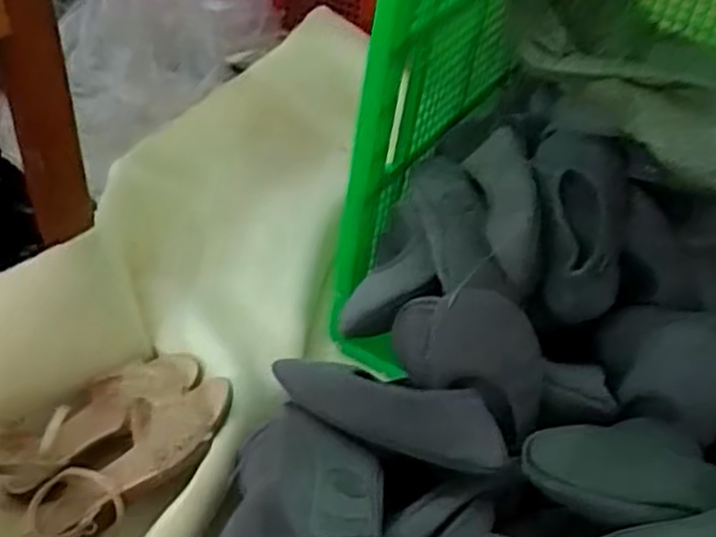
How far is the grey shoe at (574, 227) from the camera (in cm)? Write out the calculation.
Edges: (573, 131), (583, 322)
Actual size parallel to the image plane ~ 20.2 cm
Size in the image = sqrt((583 - 573)**2 + (322 - 131)**2) = 191 px
Focal length ~ 800 px
Depth = focal length * actual size / size in the image = 800 * 20.2 / 191 = 84.6 cm
